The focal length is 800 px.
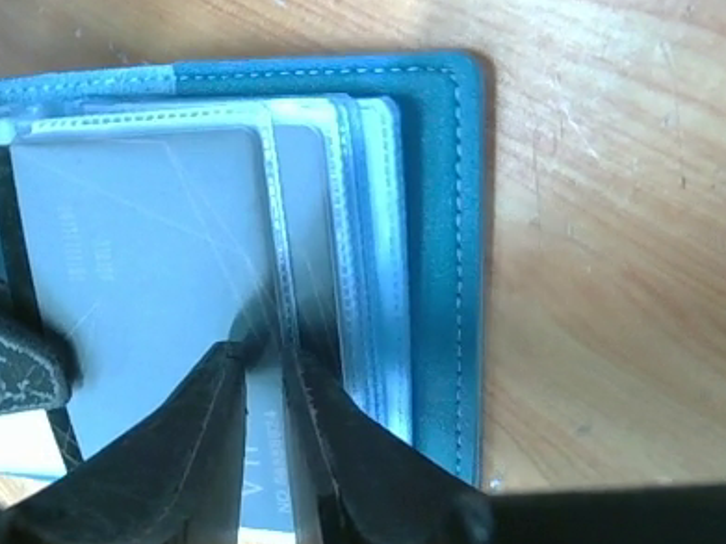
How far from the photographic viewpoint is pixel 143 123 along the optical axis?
139 mm

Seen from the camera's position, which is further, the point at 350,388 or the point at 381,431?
the point at 350,388

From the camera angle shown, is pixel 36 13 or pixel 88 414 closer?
pixel 88 414

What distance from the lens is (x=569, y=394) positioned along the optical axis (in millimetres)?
137

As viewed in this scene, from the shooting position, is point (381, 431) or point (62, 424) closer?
point (381, 431)

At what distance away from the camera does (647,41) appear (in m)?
0.114

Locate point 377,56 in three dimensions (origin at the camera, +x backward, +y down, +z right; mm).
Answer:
(-134, -36, 2)

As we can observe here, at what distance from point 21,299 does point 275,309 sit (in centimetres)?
5.3

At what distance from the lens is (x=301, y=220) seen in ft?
0.457

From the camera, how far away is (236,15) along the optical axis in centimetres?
15.2

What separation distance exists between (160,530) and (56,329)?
0.335 ft

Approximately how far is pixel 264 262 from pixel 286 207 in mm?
11

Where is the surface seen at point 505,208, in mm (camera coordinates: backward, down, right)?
(-133, -10, 23)

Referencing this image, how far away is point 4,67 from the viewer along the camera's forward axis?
19.9 centimetres

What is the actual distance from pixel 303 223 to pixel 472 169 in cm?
3.0

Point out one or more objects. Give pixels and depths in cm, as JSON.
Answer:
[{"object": "dark credit card", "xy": [140, 244], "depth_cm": 14.6}]

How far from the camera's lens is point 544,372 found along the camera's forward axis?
0.138m

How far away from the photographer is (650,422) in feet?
0.427
